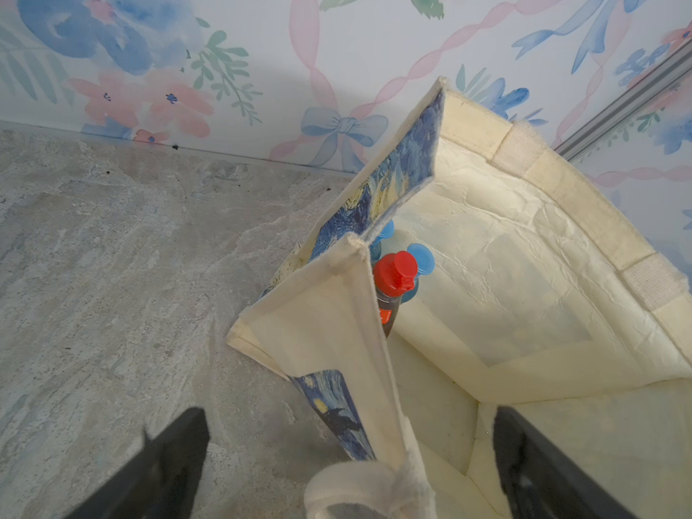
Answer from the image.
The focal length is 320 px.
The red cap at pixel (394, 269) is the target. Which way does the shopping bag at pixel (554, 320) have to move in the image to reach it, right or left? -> left
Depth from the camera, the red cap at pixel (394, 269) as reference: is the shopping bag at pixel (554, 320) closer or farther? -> farther
